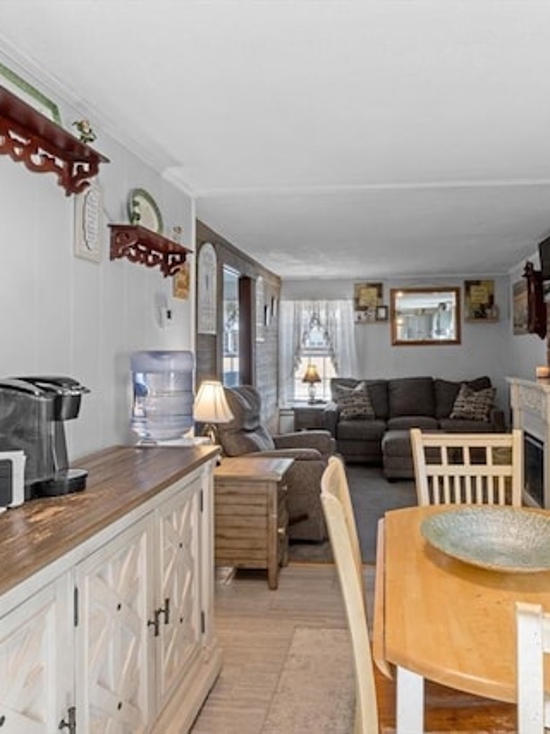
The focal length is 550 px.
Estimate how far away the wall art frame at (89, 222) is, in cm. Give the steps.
Edge pixels: (93, 182), (93, 262)
True size ≈ 31.9 cm
Size in the image = 262 − 182 = 80 px
Depth = focal length × true size / size in the image = 550 × 31.9 / 80 = 219.3 cm
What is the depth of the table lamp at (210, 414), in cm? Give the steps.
Edge pixels: (198, 386), (216, 441)
True size ≈ 32.5 cm
Size in the image = √((216 − 198)² + (441 − 386)²) = 58 px
Depth = focal length × true size / size in the image = 550 × 32.5 / 58 = 308.2 cm
